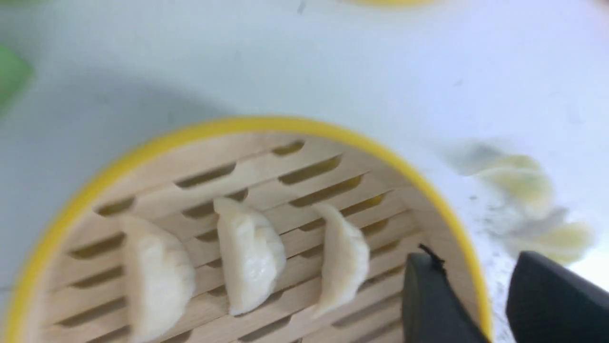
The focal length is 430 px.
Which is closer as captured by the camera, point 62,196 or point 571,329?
point 571,329

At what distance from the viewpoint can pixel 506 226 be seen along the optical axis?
31.2 centimetres

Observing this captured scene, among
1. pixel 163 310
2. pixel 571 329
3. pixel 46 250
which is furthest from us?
pixel 163 310

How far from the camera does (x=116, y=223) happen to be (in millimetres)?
201

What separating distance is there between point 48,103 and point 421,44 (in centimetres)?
23.1

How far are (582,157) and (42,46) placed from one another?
1.224 feet

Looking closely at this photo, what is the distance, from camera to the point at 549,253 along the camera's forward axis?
1.056ft

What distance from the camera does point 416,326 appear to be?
0.318ft

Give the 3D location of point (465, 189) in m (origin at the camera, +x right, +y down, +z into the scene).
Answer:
(0.112, 0.009, 0.303)

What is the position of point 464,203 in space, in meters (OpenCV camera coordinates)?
(0.111, 0.019, 0.303)

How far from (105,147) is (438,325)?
0.691ft

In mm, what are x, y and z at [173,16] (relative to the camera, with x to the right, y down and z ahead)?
(-76, -92, 247)

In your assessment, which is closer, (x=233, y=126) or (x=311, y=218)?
(x=233, y=126)

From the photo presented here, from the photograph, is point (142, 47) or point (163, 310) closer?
point (163, 310)

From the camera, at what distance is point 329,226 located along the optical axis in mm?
237

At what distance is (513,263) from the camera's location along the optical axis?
109mm

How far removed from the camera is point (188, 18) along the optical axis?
0.250m

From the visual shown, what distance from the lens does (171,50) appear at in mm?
248

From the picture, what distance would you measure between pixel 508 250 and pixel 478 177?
58 mm

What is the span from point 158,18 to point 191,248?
13.2 centimetres

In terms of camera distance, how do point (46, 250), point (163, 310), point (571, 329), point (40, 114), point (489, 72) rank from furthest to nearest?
point (489, 72)
point (40, 114)
point (163, 310)
point (46, 250)
point (571, 329)

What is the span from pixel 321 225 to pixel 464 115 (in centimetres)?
14.0

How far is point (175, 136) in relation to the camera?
19.0 centimetres
